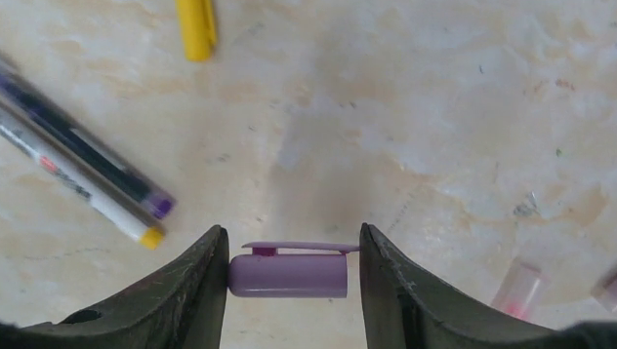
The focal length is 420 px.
Operator: Please report the distance between the lens and the point at <569, 190>.
Robot: 18.4 cm
Operator: Please tell me the depth of the point at <246, 42> as seen from the camera.
Robot: 18.5 cm
Operator: How far would I have to move to get from the point at <430, 155> to the point at <396, 37> in a straight line?
Robot: 5.3 cm
Operator: Please give distance of the point at <102, 103> from the point at <518, 193>.
Robot: 19.4 cm
Operator: distance the point at <246, 42> and the point at <569, 190>
Robot: 15.6 cm
